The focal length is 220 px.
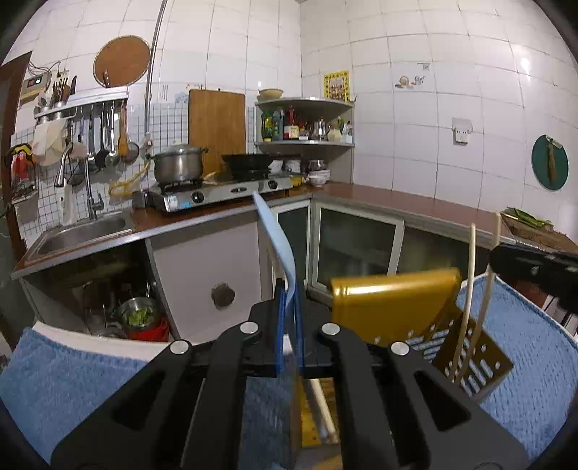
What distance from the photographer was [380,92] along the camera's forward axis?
1300 millimetres

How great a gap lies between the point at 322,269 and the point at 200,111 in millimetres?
1278

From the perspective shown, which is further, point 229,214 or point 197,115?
point 197,115

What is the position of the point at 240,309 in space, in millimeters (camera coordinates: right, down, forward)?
(-270, 442, 1177)

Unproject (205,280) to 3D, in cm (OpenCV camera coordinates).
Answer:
(-38.4, 23.1, 96.7)

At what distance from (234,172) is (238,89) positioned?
71.9 centimetres

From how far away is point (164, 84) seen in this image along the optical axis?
0.976 meters

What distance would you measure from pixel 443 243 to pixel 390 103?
1.061 m

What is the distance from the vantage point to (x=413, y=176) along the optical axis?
1334 millimetres

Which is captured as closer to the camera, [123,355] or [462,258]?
[123,355]

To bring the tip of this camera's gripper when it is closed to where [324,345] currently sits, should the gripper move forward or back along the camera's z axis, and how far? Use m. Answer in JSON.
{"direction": "back", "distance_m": 0.059}

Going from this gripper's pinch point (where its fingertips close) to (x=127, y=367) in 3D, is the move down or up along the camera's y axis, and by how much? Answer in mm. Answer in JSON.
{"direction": "down", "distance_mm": 141}

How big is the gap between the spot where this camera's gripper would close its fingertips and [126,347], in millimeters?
279

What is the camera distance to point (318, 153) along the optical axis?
1.786m

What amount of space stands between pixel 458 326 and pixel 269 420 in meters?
0.197

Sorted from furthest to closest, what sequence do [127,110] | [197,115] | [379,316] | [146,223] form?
[197,115] → [127,110] → [146,223] → [379,316]

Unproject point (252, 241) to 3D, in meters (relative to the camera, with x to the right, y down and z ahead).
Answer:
(-0.185, 0.054, 1.130)

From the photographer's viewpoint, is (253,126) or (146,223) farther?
(253,126)

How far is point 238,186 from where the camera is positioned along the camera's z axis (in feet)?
3.289

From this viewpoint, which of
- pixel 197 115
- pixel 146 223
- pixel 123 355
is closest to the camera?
pixel 123 355

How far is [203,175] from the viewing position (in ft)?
4.323

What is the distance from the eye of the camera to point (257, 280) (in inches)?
48.22

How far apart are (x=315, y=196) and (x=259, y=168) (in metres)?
0.352

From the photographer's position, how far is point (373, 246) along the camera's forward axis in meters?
1.087

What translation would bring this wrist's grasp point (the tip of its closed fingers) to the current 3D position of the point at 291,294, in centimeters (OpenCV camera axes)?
(0.2, -0.4, -2.5)

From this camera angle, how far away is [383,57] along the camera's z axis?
117.1 cm

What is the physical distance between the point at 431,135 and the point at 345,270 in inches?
41.66
